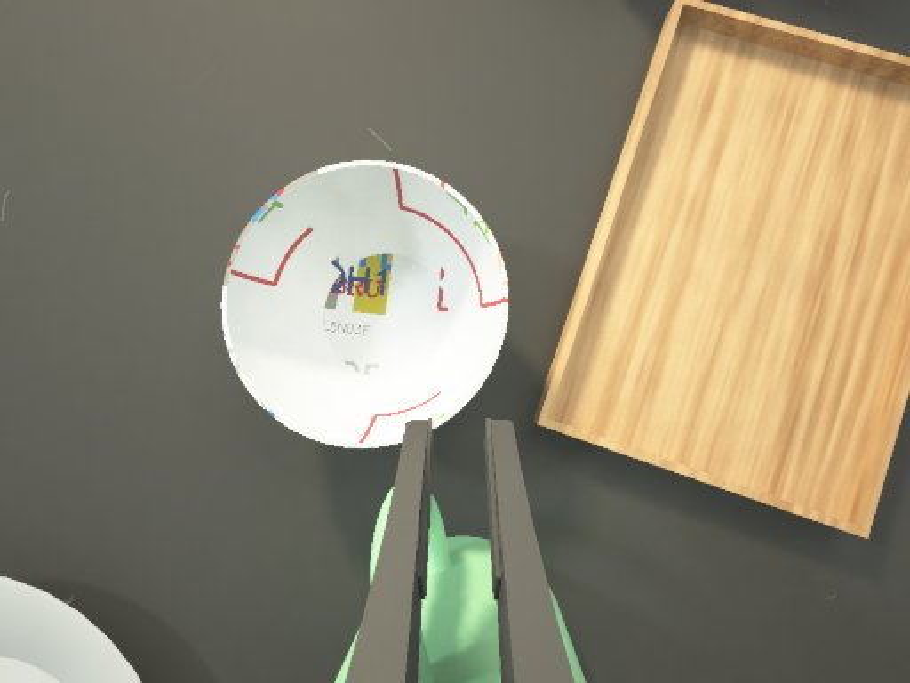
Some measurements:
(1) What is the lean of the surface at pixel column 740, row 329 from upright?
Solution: 90 degrees.
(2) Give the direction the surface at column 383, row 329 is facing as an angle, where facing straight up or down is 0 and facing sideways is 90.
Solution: 0 degrees.
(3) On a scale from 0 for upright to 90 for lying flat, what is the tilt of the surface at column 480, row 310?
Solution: 30 degrees.
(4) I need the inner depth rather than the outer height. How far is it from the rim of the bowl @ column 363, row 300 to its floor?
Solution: 1.5 in.
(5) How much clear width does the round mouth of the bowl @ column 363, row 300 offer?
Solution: 3.7 in.
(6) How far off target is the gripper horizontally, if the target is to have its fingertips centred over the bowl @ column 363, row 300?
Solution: 2.0 in.
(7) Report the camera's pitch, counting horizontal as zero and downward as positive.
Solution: 85 degrees.
